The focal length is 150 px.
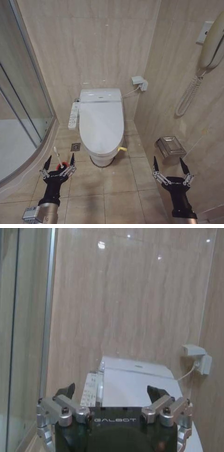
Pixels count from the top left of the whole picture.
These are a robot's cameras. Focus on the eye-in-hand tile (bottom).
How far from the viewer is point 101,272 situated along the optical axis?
1.00 meters

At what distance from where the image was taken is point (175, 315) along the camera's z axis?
1067 millimetres

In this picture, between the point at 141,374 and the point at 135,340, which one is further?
the point at 135,340

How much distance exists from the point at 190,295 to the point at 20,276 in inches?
40.20

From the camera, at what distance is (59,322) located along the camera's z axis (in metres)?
0.97

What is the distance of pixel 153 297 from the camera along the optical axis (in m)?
1.05

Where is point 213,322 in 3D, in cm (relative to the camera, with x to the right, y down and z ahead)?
(63.1, -8.1, 97.3)

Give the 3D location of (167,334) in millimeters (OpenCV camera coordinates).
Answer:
(381, -27, 1075)

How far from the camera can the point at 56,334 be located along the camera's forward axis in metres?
0.97

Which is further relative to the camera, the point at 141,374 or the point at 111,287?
the point at 111,287

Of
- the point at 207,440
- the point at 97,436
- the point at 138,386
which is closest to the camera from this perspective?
the point at 97,436

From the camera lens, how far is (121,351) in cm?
104.9

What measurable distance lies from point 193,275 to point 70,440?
1.18m

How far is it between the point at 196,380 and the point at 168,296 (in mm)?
464

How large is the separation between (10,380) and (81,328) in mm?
459

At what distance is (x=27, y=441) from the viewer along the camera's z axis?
879mm

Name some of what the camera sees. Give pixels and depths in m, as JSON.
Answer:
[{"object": "lid", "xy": [137, 387], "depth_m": 0.682}]

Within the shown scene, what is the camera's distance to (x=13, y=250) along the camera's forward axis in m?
0.58
